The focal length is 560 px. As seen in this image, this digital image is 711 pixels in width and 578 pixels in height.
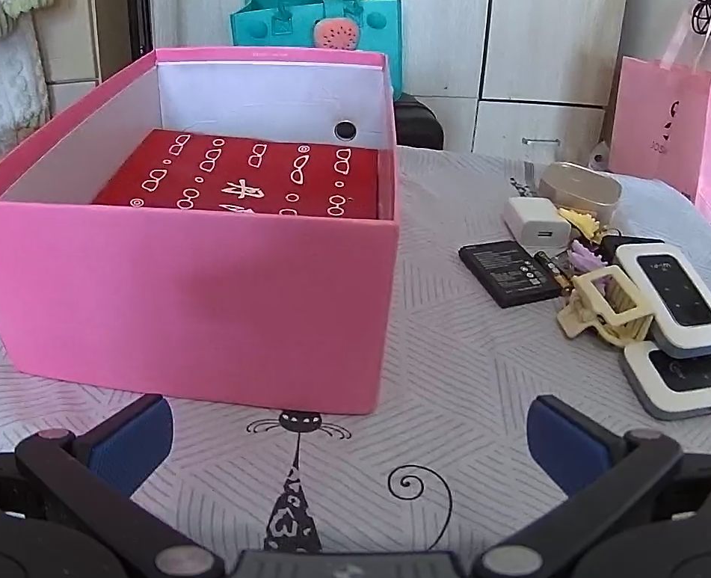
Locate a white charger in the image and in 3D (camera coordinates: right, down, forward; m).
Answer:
(537, 223), at (0.138, -0.049, 0.406)

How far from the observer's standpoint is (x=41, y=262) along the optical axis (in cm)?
22.3

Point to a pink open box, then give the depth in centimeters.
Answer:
(202, 302), 23.2 centimeters

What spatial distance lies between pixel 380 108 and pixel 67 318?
322 millimetres

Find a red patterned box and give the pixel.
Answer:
[247, 179]

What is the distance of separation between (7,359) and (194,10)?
3.128 feet

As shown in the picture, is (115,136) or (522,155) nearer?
(115,136)

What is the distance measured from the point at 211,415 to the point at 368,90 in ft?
1.02

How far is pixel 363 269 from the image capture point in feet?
0.71

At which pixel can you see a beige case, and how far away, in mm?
(580, 186), 452 mm

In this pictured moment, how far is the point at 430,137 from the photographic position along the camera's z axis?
1.02 m

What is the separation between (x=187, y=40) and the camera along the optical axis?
103.6cm

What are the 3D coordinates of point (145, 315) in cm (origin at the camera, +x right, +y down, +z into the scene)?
(-9.4, 1.2, 23.8)

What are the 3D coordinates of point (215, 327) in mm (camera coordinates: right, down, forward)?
(-61, 17, 239)

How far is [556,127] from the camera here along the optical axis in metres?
1.27

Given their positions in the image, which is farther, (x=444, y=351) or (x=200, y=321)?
(x=444, y=351)

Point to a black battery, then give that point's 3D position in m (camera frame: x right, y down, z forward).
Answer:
(513, 272), at (0.108, -0.011, 0.373)

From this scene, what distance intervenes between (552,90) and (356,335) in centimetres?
118.4

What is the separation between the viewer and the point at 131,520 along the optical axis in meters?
0.07

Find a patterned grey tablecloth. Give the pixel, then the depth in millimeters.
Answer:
[449,429], 270 millimeters

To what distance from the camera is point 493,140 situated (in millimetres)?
1273

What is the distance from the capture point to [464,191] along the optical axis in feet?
1.58

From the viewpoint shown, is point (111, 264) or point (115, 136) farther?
point (115, 136)
